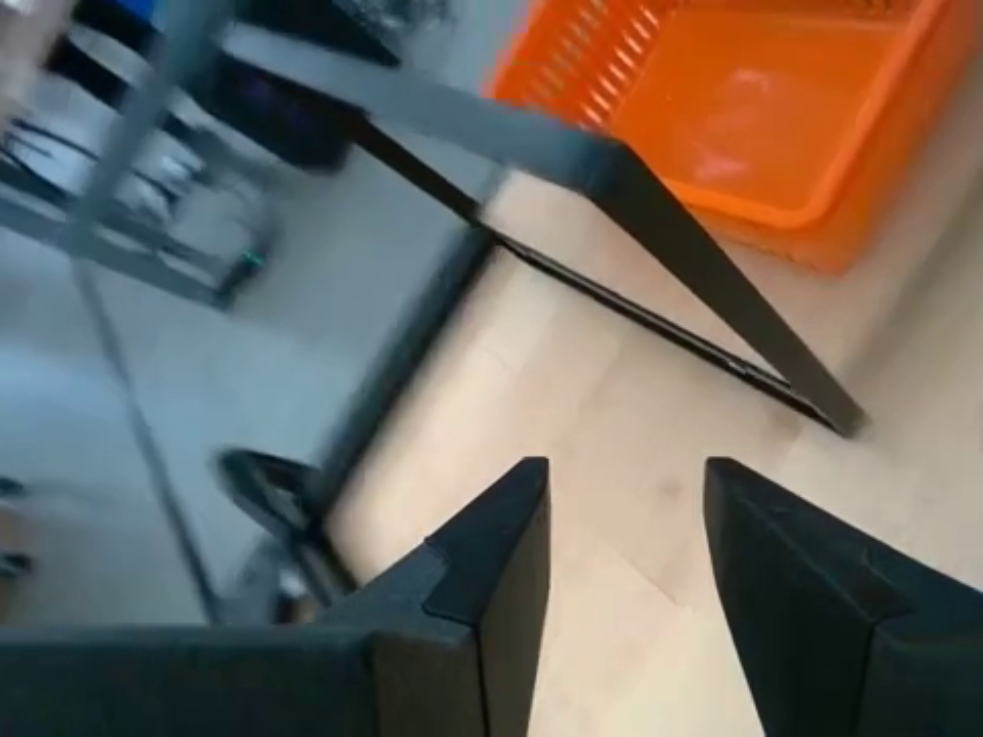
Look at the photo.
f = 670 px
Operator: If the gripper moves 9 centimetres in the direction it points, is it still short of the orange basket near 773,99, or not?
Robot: Yes
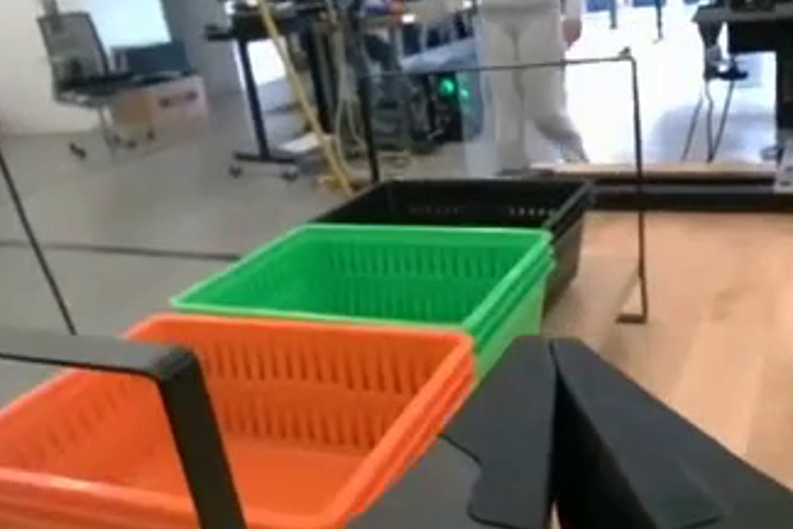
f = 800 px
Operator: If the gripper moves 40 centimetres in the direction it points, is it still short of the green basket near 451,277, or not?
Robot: No
